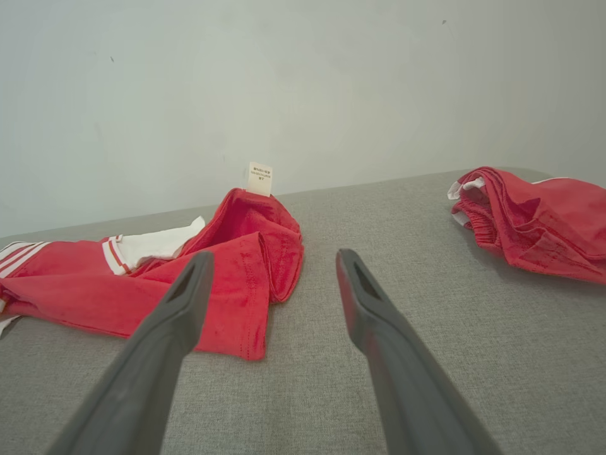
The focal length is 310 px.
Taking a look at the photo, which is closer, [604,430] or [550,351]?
[604,430]

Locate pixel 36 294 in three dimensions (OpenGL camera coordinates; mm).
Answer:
(-237, -59, -253)

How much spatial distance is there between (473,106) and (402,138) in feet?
0.43

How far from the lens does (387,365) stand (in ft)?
0.23

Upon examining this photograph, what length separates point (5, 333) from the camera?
26.8cm

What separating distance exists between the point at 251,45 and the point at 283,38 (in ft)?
0.18

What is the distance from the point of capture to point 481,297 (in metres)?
0.24

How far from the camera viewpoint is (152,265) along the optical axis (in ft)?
0.92

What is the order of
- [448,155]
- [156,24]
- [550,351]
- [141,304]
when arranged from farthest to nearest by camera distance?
[448,155]
[156,24]
[141,304]
[550,351]

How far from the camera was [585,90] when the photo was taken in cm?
56.8

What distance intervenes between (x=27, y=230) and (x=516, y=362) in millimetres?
951

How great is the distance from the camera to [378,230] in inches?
13.38

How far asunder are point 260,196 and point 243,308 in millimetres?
126

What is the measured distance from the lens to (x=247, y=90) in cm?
57.2

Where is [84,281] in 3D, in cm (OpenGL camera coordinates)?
(-18.9, -4.6, -25.1)

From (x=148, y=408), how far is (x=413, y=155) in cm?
64.0

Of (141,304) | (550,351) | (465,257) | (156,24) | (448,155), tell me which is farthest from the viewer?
(448,155)

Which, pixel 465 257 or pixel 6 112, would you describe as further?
pixel 6 112

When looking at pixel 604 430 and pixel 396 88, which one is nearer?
pixel 604 430

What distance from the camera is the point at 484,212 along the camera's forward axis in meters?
0.28

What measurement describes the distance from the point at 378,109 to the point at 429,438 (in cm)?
59.9

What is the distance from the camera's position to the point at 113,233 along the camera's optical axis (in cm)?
44.5

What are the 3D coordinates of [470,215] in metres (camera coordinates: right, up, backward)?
(0.155, 0.011, -0.295)
